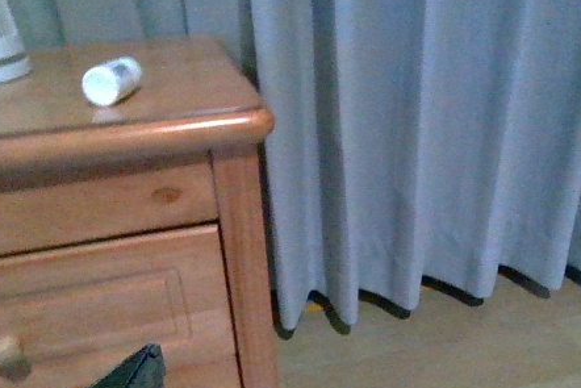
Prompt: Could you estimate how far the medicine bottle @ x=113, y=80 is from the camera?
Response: It's about 42 cm away.

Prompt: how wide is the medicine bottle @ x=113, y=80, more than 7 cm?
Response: No.

